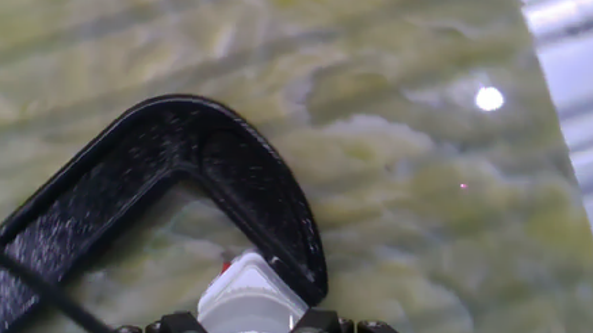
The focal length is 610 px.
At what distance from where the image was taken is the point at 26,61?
0.316 m

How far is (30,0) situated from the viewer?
31.5cm

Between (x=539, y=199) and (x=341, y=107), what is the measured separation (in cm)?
11.2

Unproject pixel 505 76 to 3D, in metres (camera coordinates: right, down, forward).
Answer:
(0.108, -0.047, 0.324)

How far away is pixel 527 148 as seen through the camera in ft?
1.068

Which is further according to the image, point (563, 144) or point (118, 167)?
point (563, 144)

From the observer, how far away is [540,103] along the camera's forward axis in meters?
0.325

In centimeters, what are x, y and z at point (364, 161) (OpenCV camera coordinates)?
(3.6, -0.3, 32.3)

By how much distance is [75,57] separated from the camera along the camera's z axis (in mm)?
316

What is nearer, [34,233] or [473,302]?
[34,233]

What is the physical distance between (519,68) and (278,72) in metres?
0.125

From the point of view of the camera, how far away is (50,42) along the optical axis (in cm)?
31.6

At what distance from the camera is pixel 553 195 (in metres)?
0.326

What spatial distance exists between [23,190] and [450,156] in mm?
225

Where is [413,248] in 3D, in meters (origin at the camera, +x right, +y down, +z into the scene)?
(0.061, 0.043, 0.324)

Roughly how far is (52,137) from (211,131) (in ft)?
0.285

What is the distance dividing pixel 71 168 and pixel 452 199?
197mm

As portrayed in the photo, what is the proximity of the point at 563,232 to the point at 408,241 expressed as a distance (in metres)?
0.080

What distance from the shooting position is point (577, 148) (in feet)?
1.075

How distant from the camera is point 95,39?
1.038ft
